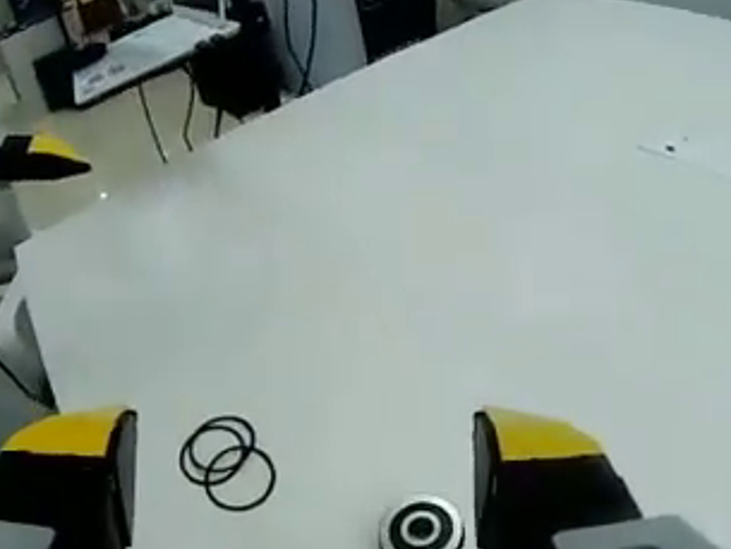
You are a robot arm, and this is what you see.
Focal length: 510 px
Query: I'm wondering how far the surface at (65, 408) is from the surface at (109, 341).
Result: About 0.073 m
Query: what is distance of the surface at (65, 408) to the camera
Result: About 0.331 m
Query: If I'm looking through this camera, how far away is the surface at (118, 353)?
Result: About 0.372 m
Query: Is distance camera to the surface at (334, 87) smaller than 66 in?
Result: Yes
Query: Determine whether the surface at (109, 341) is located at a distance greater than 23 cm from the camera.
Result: Yes
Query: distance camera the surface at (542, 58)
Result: About 0.687 m
